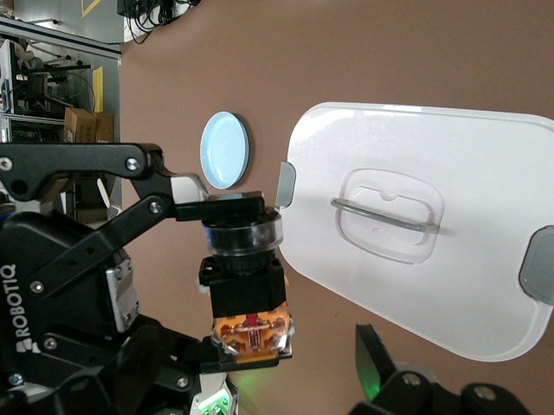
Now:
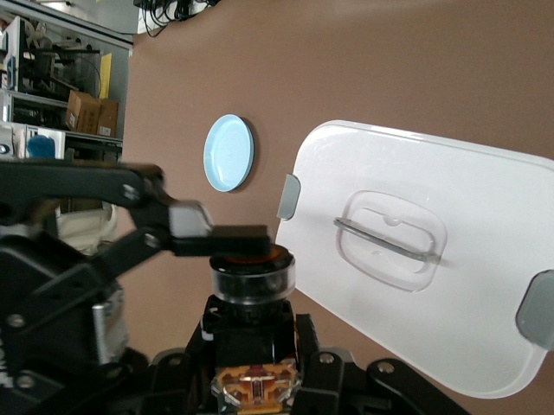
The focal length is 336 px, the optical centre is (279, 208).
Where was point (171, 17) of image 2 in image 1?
[156, 22]
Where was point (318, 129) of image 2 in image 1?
[308, 113]
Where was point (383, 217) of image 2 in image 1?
[379, 193]
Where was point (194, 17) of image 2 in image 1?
[178, 19]
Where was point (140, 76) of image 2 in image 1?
[131, 84]
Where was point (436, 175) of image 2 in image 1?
[428, 144]
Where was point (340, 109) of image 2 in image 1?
[330, 94]
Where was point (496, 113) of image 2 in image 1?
[484, 80]
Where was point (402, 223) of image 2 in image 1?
[399, 197]
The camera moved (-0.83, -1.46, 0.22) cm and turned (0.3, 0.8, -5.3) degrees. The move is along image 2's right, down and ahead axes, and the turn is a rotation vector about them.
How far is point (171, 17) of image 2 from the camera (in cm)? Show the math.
In image 1: (156, 22)
Lens distortion: small
With the camera's turn undone = (156, 22) rotated by (-0.3, -0.8, 5.3) degrees = (169, 13)
Disparity in y = 13 − 17 = -4 px, too small to triangulate
Depth by eye ≈ 97.7 cm
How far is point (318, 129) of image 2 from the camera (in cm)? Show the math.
In image 1: (308, 113)
Lens distortion: small
With the camera's turn undone = (308, 113) rotated by (-0.3, -0.8, 5.3) degrees = (312, 118)
Disparity in y = 118 − 129 = -11 px
Pixels from centre = 118 − 208 = -90 px
Depth = (focal length × move down − pixels from centre × move ahead) / disparity = (336 × (-1.46) − (-90) × 0.22) / (-11) = (-490.56 − (-19.8)) / (-11) = -470.76 / (-11) = 42.8 cm
